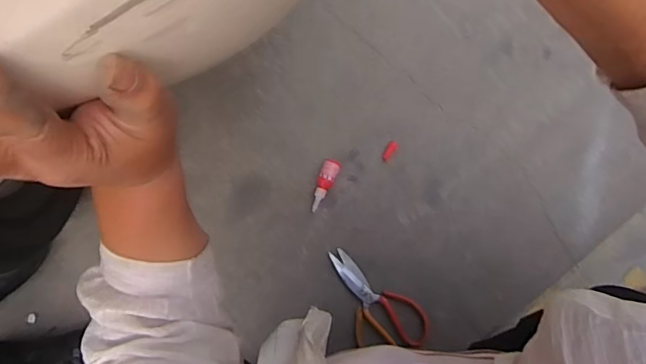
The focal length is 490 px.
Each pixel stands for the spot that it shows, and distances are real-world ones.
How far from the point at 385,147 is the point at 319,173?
0.120m

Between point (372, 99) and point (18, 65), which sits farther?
point (372, 99)

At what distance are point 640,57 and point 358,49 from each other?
0.707 meters

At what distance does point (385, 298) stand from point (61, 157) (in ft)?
2.180

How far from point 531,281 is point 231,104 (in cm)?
58.3

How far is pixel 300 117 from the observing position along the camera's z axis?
837 mm

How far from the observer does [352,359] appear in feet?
1.264

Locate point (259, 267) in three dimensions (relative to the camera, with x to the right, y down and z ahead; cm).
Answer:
(-10.6, 14.3, 81.8)

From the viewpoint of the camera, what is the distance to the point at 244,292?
2.689 feet

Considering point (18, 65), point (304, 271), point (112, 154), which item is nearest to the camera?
point (18, 65)

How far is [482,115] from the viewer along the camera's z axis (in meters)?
0.847

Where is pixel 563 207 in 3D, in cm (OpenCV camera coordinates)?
(41.9, 4.5, 85.4)

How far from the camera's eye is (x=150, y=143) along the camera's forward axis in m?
0.249

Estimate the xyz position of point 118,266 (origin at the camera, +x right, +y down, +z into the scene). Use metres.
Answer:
(-0.140, 0.058, 0.337)

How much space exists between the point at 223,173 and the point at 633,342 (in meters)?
0.702

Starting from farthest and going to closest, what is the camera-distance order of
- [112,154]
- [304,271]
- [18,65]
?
[304,271]
[112,154]
[18,65]

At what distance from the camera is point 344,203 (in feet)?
2.680

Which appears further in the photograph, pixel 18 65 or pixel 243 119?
pixel 243 119

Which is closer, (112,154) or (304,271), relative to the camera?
(112,154)

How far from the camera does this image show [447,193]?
0.823 metres

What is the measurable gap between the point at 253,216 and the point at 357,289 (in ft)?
0.688

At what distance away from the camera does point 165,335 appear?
35.7 cm

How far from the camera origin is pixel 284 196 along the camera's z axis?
32.11 inches
